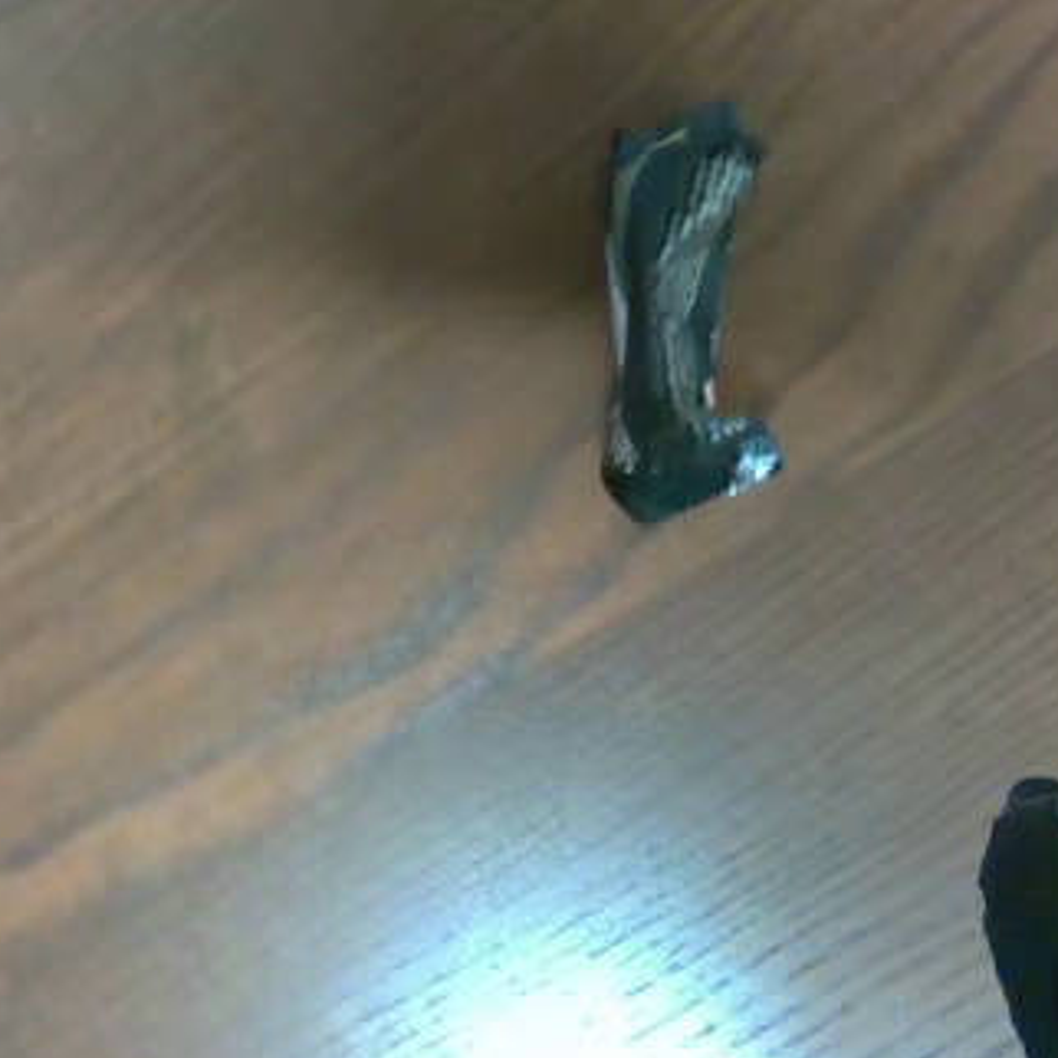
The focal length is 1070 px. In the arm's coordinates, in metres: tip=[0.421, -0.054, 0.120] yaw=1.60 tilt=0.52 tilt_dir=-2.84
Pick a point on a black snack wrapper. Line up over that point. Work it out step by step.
Black snack wrapper: at (688, 455)
Going straight down, the gripper lands at: (559, 686)
Gap right in the picture ≈ 0.025 m
Gap up in the picture ≈ 0.047 m
Picture right, in the arm's axes = (cos(yaw), sin(yaw)) = (cos(1.60), sin(1.60)) = (-0.029, 1.000)
Picture up, in the arm's axes = (-sin(yaw), cos(yaw)) = (-1.000, -0.029)
Move = gap right * picture right + gap up * picture up = 0.025 * (-0.029, 1.000) + 0.047 * (-1.000, -0.029) = (-0.048, 0.024) m
Goal = tip + move = (0.421, -0.054) + (-0.048, 0.024) = (0.373, -0.030) m
Distance to move = sqrt((-0.048)^2 + 0.024^2) = 0.054 m
Lined up before the move (within 0.02 m)? 0.054 >= 0.02, so no
